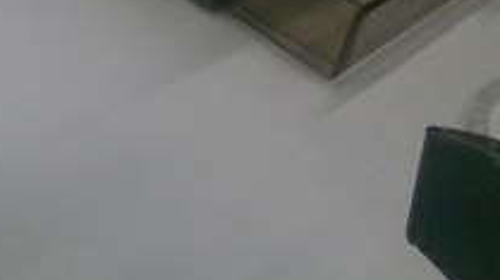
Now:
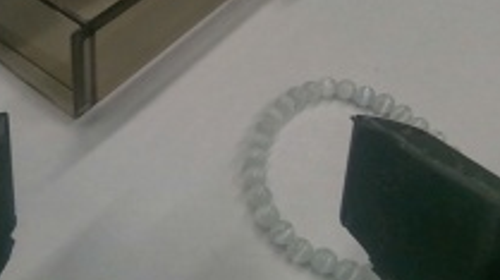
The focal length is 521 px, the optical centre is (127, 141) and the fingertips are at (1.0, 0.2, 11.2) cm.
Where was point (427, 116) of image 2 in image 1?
out of view
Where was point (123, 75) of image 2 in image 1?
[366, 53]
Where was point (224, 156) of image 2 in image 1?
[451, 117]
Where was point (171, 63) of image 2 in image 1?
[397, 50]
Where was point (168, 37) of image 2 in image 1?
[399, 29]
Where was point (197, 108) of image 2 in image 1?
[424, 83]
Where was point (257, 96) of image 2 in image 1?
[473, 79]
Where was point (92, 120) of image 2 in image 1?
[342, 83]
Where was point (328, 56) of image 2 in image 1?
out of view
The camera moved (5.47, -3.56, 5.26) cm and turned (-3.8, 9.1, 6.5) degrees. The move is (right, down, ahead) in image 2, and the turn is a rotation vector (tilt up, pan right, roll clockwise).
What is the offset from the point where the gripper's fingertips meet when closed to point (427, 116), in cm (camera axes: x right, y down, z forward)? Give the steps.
In image 1: out of view, so can't triangulate
Depth ~ 15.6 cm
Right of the camera = (x - centre x) * depth / focal length = (427 - 127) * 15.6 / 521 = 9.0 cm
Down from the camera = (y - centre y) * depth / focal length = (116 - 141) * 15.6 / 521 = -0.7 cm
Offset = (right, down, depth) - fingertips = (9.0, -0.7, 15.6) - (1.0, 0.2, 11.2) = (8.0, -0.9, 4.4) cm
Between the fingers? no
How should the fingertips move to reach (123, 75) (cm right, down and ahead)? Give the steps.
In image 1: (366, 53)
Lens distortion: small
Corrected for the turn = (366, 53) rotated by (3.8, -9.1, -6.5) degrees = (262, 2)
Parallax in x = 262 - 123 = 139 px
Pixels from centre = 262 - 127 = 135 px
Depth = (focal length * move right - pixels from centre * move ahead) / parallax = (521 * 5.47 - 135 * 5.26) / 139 = (2849.87 - 710.1) / 139 = 2139.77 / 139 = 15.4 cm
Right of the camera = (x - centre x) * depth / focal length = (123 - 127) * 15.4 / 521 = -0.1 cm
Down from the camera = (y - centre y) * depth / focal length = (75 - 141) * 15.4 / 521 = -2.0 cm
Offset = (right, down, depth) - fingertips = (-0.1, -2.0, 15.4) - (1.0, 0.2, 11.2) = (-1.1, -2.2, 4.2) cm
Between the fingers? no
